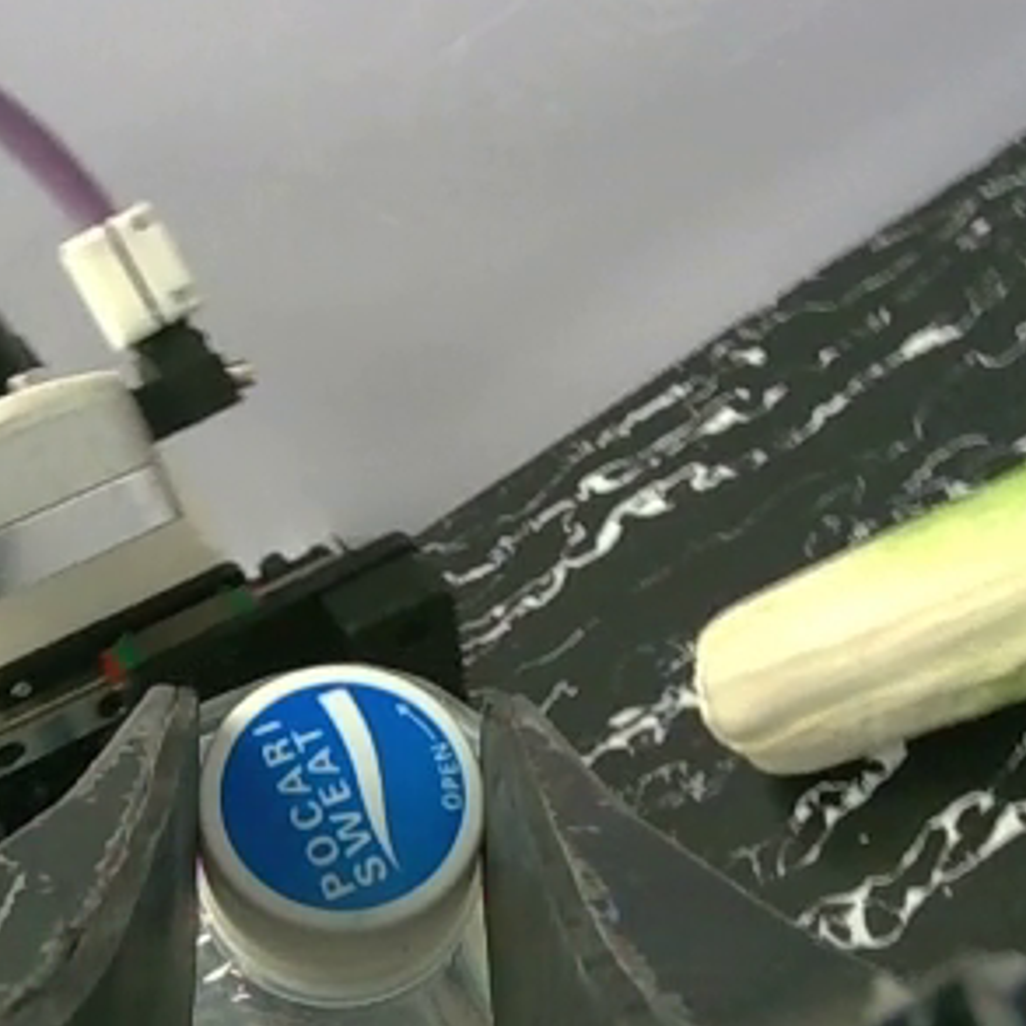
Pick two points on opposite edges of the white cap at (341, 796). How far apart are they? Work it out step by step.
Actual size: about 3.4 cm
Edge pixels: (341, 667), (341, 1003)
Size in the image = 1003 - 667 = 336 px
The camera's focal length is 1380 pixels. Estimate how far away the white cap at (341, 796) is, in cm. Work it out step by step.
Depth = focal length * actual size / size in the image = 1380 * 3.4 / 336 = 14.0 cm
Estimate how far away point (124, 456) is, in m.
0.198
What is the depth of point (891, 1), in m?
0.740
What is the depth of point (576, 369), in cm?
83.3
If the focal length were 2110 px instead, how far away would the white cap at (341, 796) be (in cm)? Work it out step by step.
Depth = focal length * actual size / size in the image = 2110 * 3.4 / 336 = 21.4 cm
